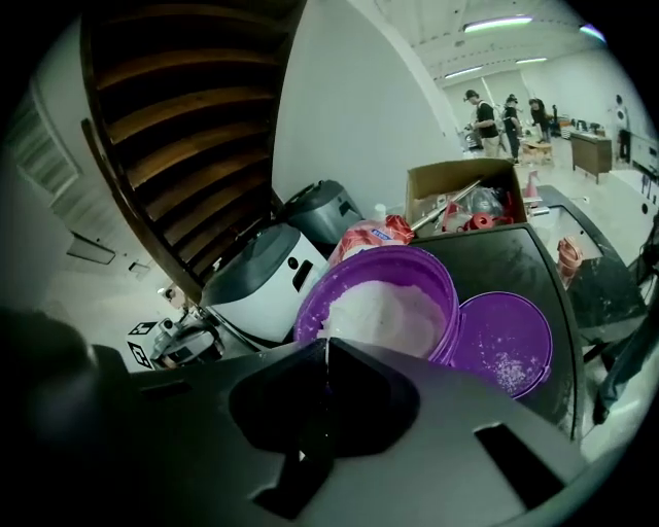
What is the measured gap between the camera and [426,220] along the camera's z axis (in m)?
0.570

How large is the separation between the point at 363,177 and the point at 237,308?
128.1 centimetres

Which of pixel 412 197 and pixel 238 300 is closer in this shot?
pixel 238 300

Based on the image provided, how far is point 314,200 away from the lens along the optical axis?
3.220 ft

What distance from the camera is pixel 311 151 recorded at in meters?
1.199

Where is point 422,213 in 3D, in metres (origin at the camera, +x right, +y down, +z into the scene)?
(0.490, -0.251, 0.704)

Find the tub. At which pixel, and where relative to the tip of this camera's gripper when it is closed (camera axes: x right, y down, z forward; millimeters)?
[412,262], offset (107, -52, 62)

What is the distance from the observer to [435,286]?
5.86 inches

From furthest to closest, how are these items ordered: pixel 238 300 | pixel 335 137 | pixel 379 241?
1. pixel 335 137
2. pixel 238 300
3. pixel 379 241

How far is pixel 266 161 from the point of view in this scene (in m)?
1.388

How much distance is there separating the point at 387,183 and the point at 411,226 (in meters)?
0.775

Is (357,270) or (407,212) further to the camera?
(407,212)

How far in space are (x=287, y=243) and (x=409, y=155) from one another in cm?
108.5

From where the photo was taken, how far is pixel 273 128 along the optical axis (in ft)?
3.648

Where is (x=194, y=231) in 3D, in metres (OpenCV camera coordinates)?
(-1.163, -0.274, 1.098)

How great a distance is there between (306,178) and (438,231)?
133.7cm

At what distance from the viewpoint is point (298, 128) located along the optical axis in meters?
1.072

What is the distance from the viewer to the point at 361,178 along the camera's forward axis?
3.937 feet
